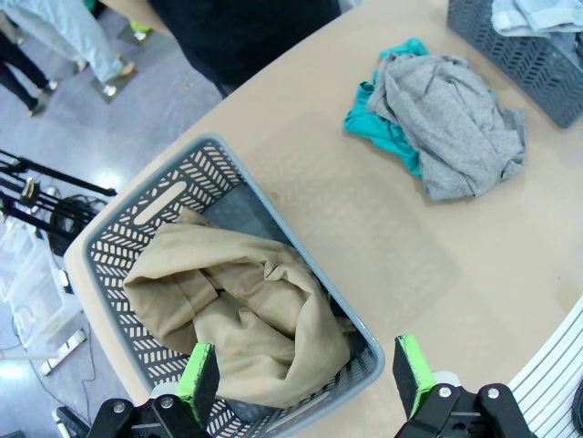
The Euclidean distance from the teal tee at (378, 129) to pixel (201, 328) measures 322 mm.
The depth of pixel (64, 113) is 1851 mm.
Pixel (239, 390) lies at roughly 294 mm from the camera.
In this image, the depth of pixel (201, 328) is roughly 349 mm.
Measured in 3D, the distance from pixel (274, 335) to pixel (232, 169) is 211 mm.
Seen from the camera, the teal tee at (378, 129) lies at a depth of 402 mm.
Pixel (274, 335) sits 340 mm from the camera.
